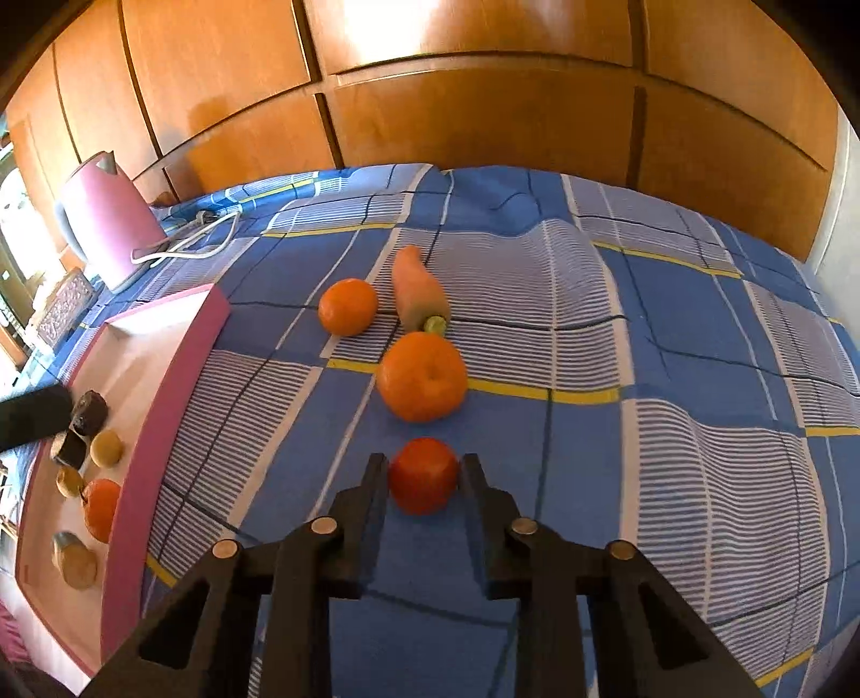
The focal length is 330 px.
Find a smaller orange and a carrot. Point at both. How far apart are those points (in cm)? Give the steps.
Smaller orange: at (346, 306), depth ≈ 18.7 cm
Carrot: at (416, 292), depth ≈ 18.1 cm
Difference in the image plane ≈ 4.1 cm
Depth difference = 18.7 − 18.1 = 0.6 cm
Total distance = √(difference in the image plane² + depth difference²) = √(4.1² + 0.6²) = 4.1 cm
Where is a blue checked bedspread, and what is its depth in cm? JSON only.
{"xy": [673, 386], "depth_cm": 14.4}
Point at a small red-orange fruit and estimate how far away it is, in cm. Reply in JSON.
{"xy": [424, 475], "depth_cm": 11.5}
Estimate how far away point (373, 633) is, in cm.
9.6
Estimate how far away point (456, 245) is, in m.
0.248
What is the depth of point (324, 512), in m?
0.131
